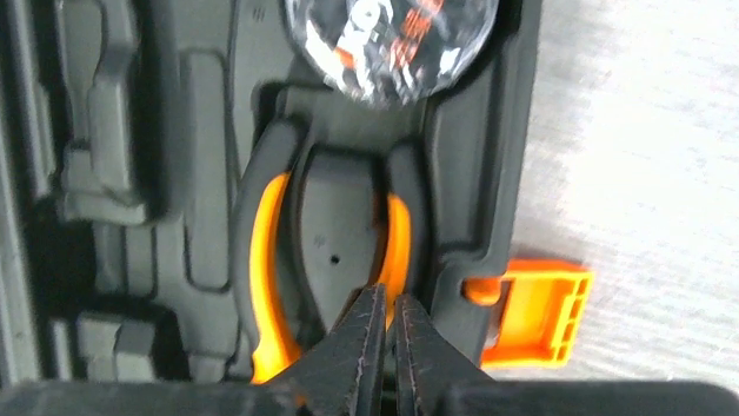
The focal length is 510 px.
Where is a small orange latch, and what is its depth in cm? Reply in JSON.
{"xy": [547, 283], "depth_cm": 17.4}
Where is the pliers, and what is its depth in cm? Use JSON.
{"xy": [284, 150], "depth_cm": 15.0}
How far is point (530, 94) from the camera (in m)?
0.126
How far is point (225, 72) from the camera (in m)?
0.152
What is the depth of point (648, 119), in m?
0.157
